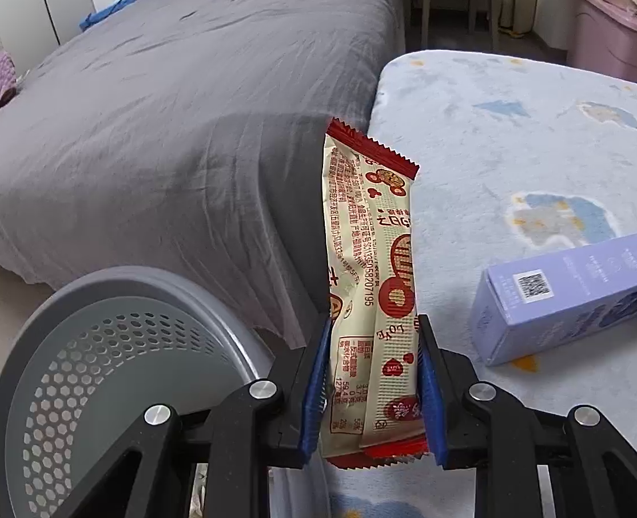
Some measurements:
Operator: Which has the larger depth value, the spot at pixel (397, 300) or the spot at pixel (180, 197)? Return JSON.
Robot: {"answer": "spot at pixel (180, 197)"}
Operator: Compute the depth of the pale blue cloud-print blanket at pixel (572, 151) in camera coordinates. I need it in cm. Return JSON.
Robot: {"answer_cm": 23.6}
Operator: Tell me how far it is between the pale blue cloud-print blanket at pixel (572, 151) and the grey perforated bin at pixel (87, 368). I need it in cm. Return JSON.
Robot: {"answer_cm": 46.3}
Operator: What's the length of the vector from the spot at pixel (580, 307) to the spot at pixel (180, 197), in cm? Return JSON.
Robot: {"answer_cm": 30.3}
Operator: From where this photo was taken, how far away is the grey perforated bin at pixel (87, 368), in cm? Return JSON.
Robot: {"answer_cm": 24.6}
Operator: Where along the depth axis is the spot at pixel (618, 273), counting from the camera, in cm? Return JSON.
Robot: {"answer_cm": 12.2}
